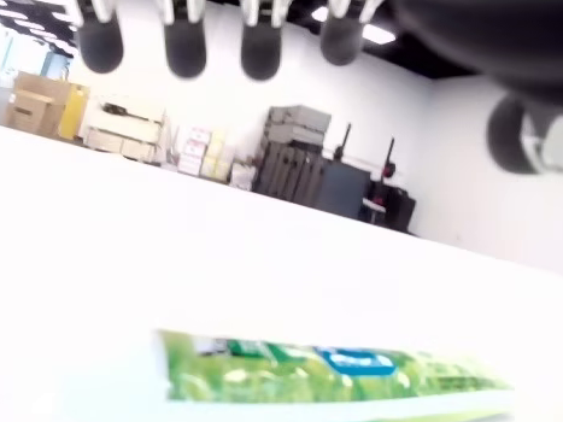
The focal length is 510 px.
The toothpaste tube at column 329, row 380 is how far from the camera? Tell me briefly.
The camera sees the toothpaste tube at column 329, row 380 at a depth of 10.5cm.
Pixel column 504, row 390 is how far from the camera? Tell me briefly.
The camera sees pixel column 504, row 390 at a depth of 14.2cm.
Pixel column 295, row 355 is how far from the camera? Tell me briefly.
The camera sees pixel column 295, row 355 at a depth of 10.7cm.
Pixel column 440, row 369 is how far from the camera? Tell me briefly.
The camera sees pixel column 440, row 369 at a depth of 12.8cm.
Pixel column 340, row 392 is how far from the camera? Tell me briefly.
The camera sees pixel column 340, row 392 at a depth of 10.5cm.
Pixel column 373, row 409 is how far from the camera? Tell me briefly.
The camera sees pixel column 373, row 409 at a depth of 10.8cm.
